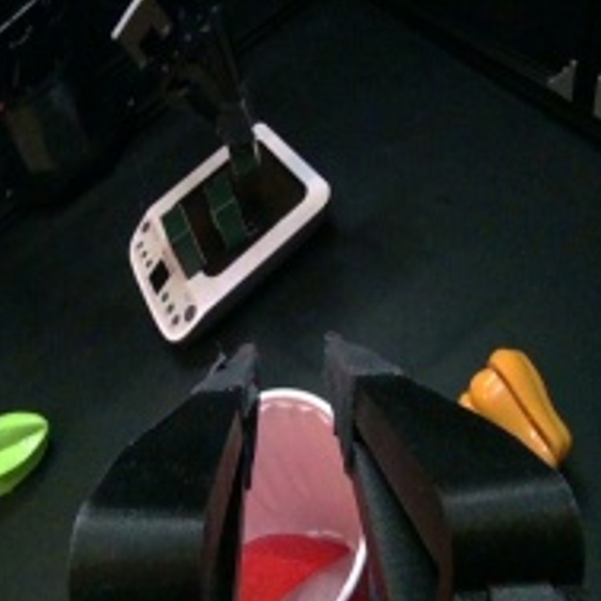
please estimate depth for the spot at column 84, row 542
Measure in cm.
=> I'd estimate 5.7 centimeters.
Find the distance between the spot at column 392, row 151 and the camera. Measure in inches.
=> Approximately 22.2 inches.
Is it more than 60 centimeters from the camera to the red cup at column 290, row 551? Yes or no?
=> no
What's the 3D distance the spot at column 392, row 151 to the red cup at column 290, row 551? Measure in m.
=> It's about 0.355 meters.
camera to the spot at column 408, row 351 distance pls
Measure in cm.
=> 42.7 centimeters.
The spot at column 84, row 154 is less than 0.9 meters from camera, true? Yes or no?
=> yes
